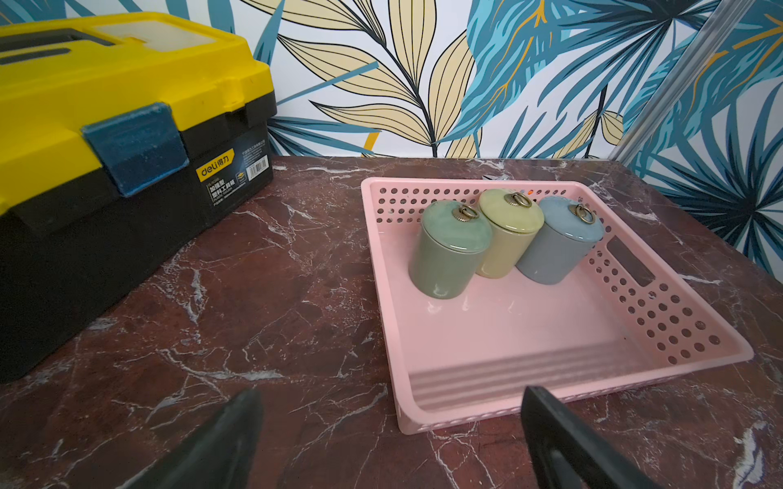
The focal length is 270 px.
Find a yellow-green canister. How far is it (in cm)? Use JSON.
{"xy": [515, 214], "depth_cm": 31.7}
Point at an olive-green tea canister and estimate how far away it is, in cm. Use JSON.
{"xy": [455, 235], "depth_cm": 28.4}
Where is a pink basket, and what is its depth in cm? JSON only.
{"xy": [621, 328], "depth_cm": 34.9}
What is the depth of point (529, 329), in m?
0.328
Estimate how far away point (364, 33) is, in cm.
43.3
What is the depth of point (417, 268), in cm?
32.8
